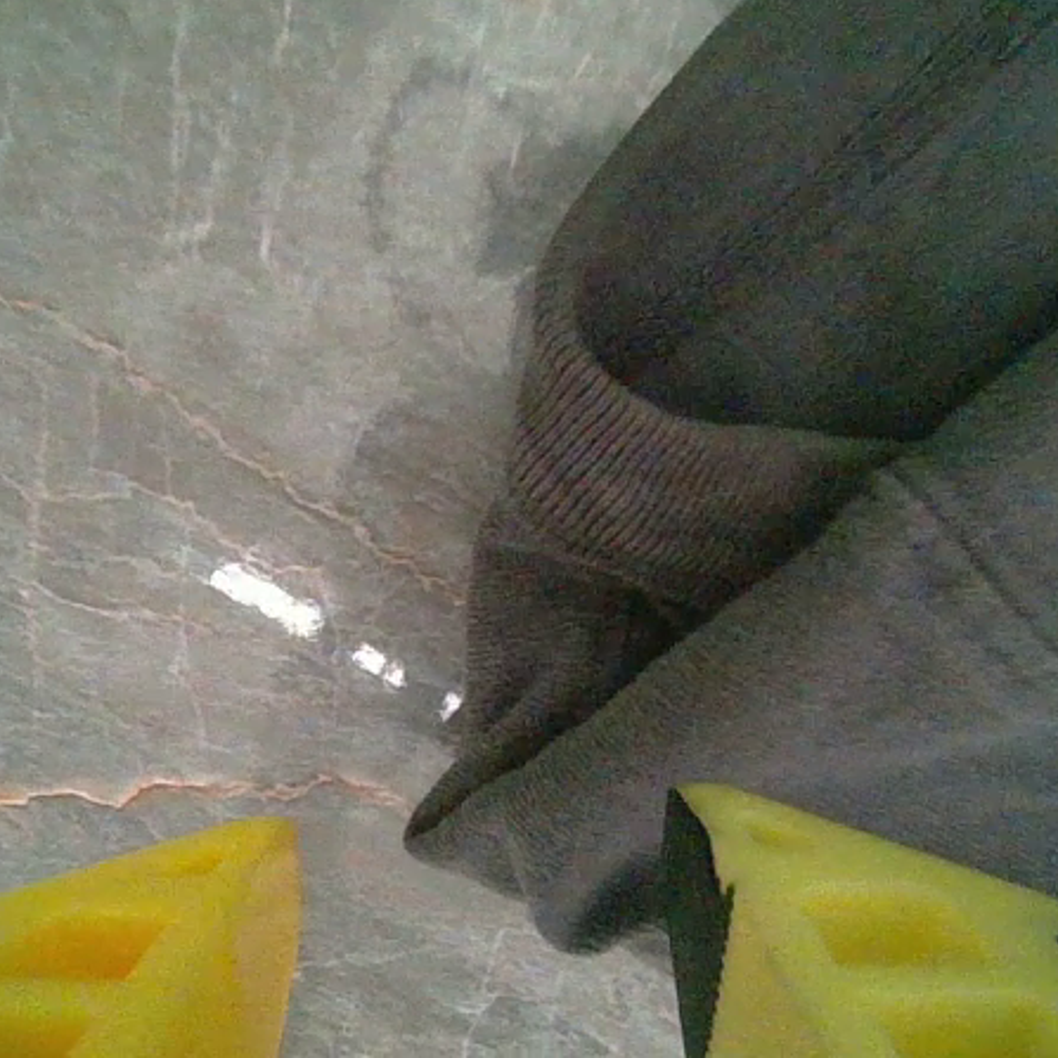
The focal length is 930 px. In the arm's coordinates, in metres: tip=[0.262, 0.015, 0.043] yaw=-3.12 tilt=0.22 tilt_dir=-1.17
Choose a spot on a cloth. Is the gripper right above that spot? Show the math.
Cloth: at (981, 678)
Where the gripper would land: (498, 706)
Offset right in the image ~ 0.054 m
Offset up in the image ~ 0.011 m
Image right, in the arm's axes = (cos(yaw), sin(yaw)) = (cos(-3.12), sin(-3.12)) = (-1.000, -0.022)
Image up, in the arm's axes = (-sin(yaw), cos(yaw)) = (0.022, -1.000)
Move = offset right * image right + offset up * image up = 0.054 * (-1.000, -0.022) + 0.011 * (0.022, -1.000) = (-0.054, -0.012) m
New position = tip + move = (0.262, 0.015) + (-0.054, -0.012) = (0.208, 0.003) m
Distance to move = sqrt((-0.054)**2 + (-0.012)**2) = 0.055 m
Lined up (within 0.02 m)? 0.055 >= 0.02, so no
